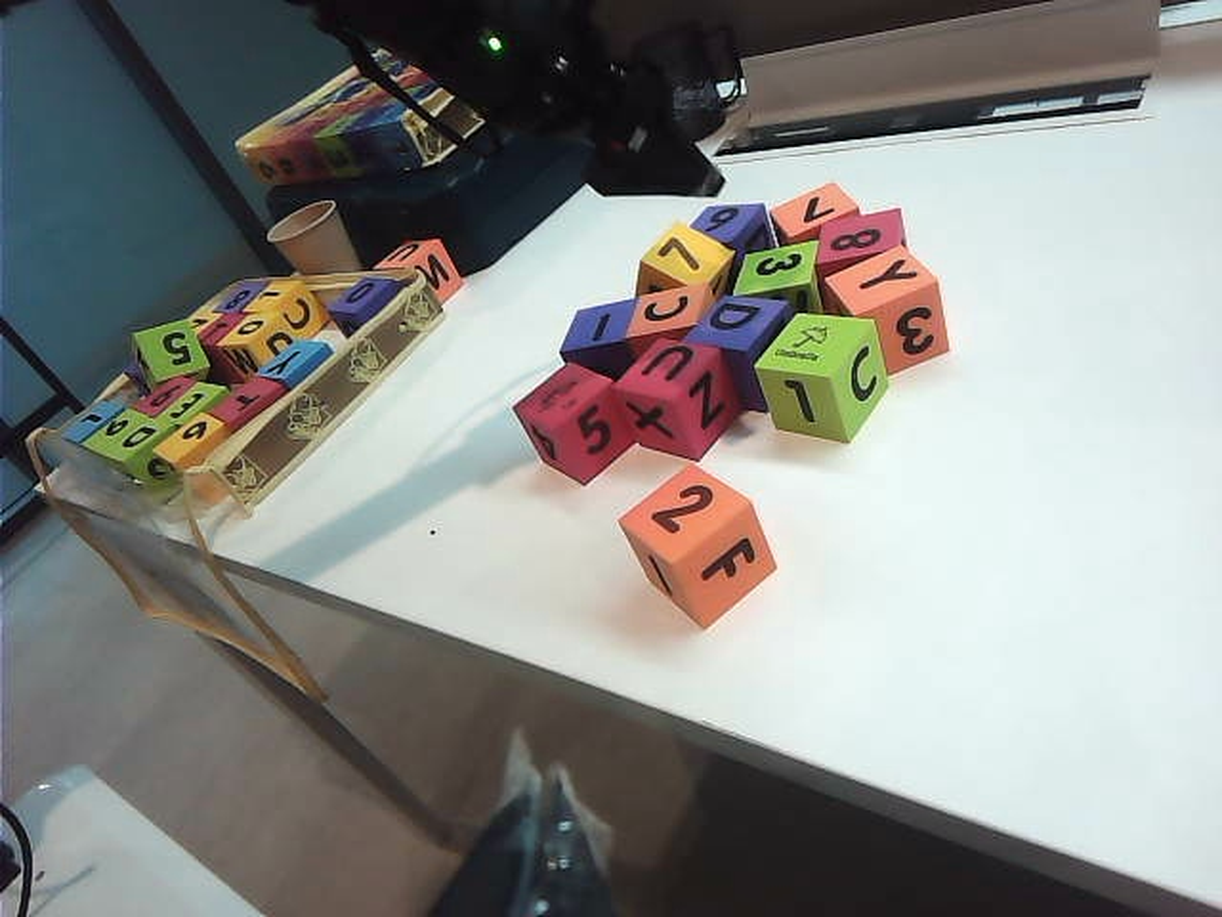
Suppose the wrist-camera picture is spun 180 degrees. Of the cube seen at (694, 533) or the orange block seen at (799, 218), which ends up closer to the image's top?
The cube.
Suppose a sheet of paper hides the photo's left half. Would most of the lime-green block seen at (821, 373) be hidden?
No.
If the camera faces along -z, as in OpenGL, which would have the larger z coordinate, the cube seen at (694, 533) or the orange block seen at (799, 218)?
The cube.
If this photo were rotated 180 degrees, which would then sit nearer the top edge, the cube seen at (694, 533) or the orange block seen at (799, 218)?
The cube.
